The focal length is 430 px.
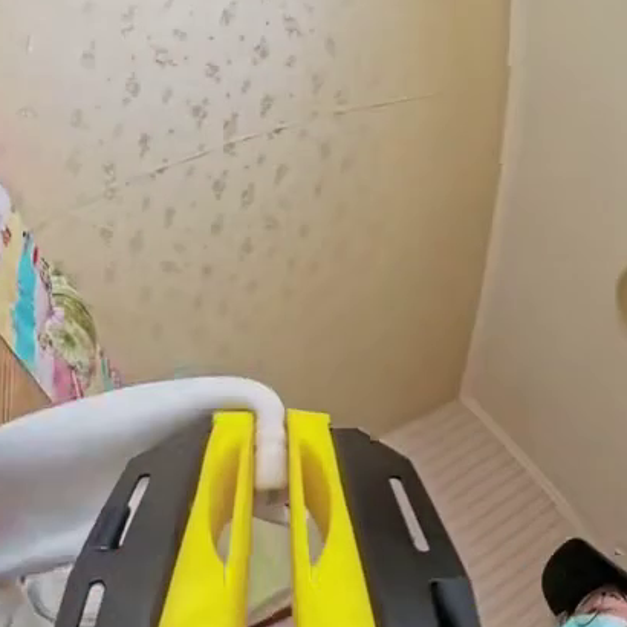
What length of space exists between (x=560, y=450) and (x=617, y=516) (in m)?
0.658

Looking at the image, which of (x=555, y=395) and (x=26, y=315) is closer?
(x=26, y=315)

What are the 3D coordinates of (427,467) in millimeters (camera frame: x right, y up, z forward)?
(936, -1193, 3248)

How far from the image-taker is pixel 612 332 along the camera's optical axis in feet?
6.994

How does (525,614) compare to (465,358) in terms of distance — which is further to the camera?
(465,358)

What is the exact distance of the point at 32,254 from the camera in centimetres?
138.7

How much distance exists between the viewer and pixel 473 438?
3554 mm

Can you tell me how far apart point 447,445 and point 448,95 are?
271.6 cm

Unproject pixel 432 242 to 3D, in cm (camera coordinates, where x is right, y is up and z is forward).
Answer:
(68.1, 42.7, 248.9)

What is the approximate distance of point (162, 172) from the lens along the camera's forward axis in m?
1.598

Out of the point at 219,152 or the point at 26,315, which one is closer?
the point at 26,315

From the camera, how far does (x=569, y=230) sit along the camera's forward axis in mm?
2162

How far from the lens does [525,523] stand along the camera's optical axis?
115.32 inches

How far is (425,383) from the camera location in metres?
3.359

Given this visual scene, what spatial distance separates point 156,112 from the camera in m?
1.467

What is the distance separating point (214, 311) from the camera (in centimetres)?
206.3

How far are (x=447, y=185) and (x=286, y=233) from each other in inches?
36.98

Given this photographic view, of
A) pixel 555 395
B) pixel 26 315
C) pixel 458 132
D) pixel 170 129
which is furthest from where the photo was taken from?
pixel 555 395

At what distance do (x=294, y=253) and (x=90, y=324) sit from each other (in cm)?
99.2

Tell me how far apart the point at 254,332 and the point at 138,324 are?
24.28 inches

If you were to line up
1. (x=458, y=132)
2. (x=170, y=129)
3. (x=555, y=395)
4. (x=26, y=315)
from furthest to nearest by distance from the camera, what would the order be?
(x=555, y=395) → (x=458, y=132) → (x=170, y=129) → (x=26, y=315)

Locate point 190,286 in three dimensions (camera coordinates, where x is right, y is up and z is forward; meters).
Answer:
(-0.551, 0.134, 1.923)

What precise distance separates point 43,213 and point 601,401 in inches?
121.83
